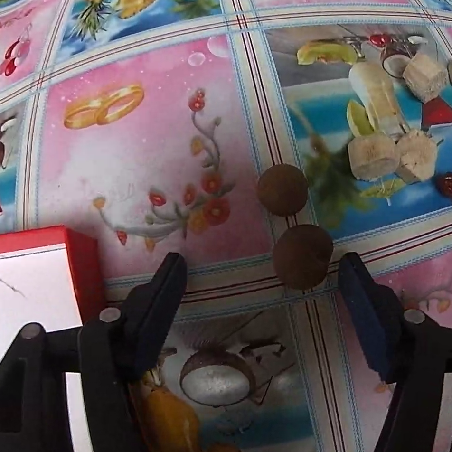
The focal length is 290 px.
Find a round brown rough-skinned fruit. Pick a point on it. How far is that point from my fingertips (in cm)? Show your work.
Where the fingertips would meet: pixel (260, 260), depth ≈ 13.1 cm
Round brown rough-skinned fruit: pixel (302, 254), depth ≈ 10.6 cm
Forward = object depth − fingertip depth = 10.6 − 13.1 = -2.5 cm
Right of the fingertips ≈ 1.6 cm
Down from the fingertips ≈ -0.9 cm
Total distance = √(forward² + right² + down²) = √((-2.5)² + 1.6² + (-0.9)²) = 3.1 cm
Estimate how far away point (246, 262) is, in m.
0.123
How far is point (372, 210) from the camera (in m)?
0.131
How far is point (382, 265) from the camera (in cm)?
12.3
